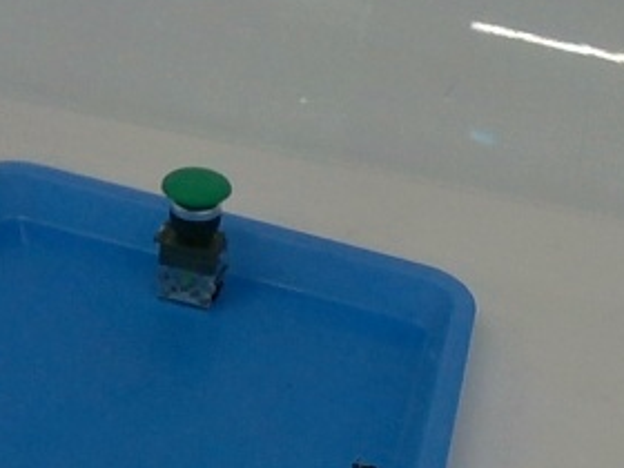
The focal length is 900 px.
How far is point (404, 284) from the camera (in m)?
0.55
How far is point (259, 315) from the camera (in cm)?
53.7
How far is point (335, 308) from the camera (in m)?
0.56
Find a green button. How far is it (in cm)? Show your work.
Location: (197, 190)
Edge pixels: (163, 189), (230, 189)
Size in the image = 230 - 163 = 67 px
True size ~ 3.6 cm
Depth = focal length * true size / size in the image = 900 * 3.6 / 67 = 48.4 cm
